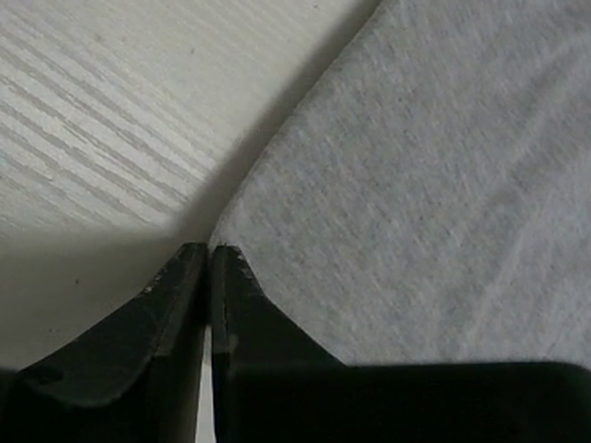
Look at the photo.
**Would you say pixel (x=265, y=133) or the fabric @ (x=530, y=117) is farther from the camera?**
the fabric @ (x=530, y=117)

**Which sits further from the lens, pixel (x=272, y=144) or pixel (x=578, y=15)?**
pixel (x=578, y=15)

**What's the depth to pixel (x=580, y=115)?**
approx. 26.0 centimetres

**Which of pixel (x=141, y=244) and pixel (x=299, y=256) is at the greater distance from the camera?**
pixel (x=299, y=256)

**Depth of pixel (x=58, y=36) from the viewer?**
approx. 12.2 centimetres

